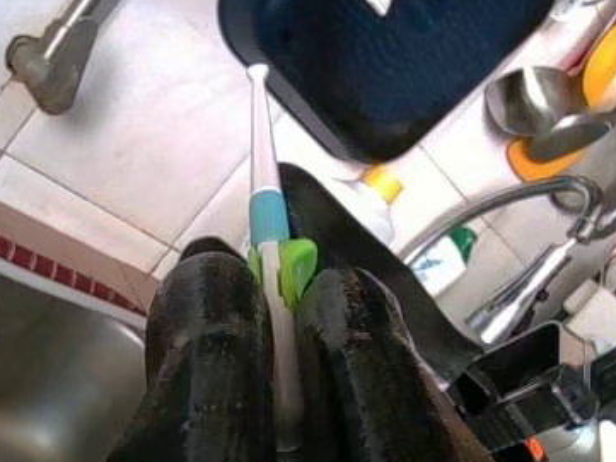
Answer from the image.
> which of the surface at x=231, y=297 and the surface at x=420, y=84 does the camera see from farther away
surface at x=420, y=84
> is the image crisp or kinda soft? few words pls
a bit soft and grainy
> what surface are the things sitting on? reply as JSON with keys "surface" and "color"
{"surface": "tile", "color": "white"}
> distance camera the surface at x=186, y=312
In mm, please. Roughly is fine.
81
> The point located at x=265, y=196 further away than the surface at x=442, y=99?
No
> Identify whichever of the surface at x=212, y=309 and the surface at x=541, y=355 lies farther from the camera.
surface at x=541, y=355
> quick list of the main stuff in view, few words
dark tub, faucet, white-and-green stick, bottles, metal utensils, sink
